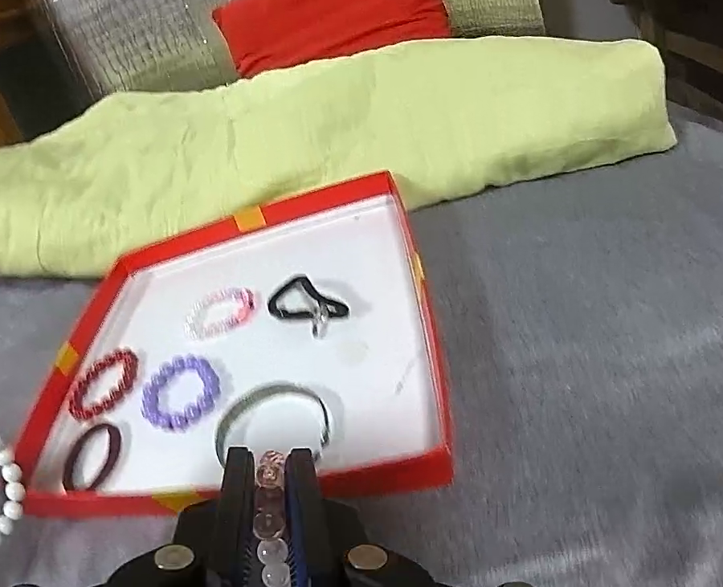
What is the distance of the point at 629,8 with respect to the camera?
80.2 cm

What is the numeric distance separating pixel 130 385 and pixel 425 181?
0.913ft

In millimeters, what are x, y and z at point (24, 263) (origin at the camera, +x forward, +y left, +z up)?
(431, 350, 38)

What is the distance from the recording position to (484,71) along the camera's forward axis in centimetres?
41.8

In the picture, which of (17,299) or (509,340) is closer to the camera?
(509,340)

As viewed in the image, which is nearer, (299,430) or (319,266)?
(299,430)

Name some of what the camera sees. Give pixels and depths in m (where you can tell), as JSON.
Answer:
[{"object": "clear pink bead bracelet", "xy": [270, 513]}, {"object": "box", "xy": [61, 456], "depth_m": 0.268}]

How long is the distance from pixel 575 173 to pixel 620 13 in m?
0.73

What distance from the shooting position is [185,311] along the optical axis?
0.36 m

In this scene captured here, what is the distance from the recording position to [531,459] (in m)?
0.21

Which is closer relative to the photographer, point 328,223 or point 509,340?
point 509,340

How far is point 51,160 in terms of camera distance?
51.4cm

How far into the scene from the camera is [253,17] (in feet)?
2.65

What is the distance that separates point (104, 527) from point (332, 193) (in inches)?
11.94

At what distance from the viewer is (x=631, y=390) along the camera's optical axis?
22.2 centimetres

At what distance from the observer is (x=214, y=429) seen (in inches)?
10.28

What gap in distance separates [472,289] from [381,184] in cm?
13.4

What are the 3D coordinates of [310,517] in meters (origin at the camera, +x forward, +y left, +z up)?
(0.088, 0.009, -0.043)
